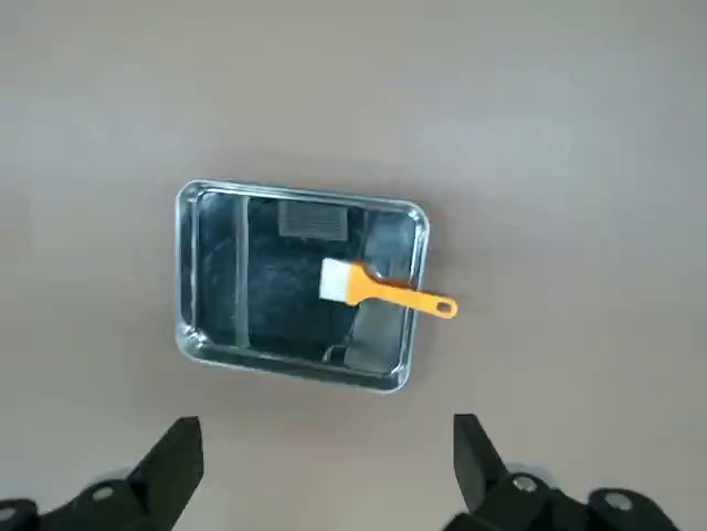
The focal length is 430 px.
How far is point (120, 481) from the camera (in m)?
0.10
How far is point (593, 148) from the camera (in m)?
0.39
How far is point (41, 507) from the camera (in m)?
0.59
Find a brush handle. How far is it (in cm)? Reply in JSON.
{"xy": [443, 306], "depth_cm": 44.4}
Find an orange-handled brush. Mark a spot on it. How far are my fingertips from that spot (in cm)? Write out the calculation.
Where the fingertips would meet: pixel (331, 417), depth ≈ 15.6 cm
Orange-handled brush: pixel (345, 282), depth ≈ 45.9 cm
Ahead = object depth - fingertip depth = 45.9 - 15.6 = 30.3 cm
Right of the fingertips ≈ -0.2 cm
Down from the fingertips ≈ -3.8 cm
Straight-line distance = √(ahead² + right² + down²) = √(30.3² + (-0.2)² + (-3.8)²) = 30.5 cm
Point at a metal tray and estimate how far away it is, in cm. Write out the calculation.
Location: (254, 243)
Opposite edges: (283, 373), (306, 191)
Apparent size = √((306 - 283)² + (373 - 191)²) = 183 px
True size ≈ 20.3 cm
Depth = focal length · true size / apparent size = 430 · 20.3 / 183 = 47.7 cm
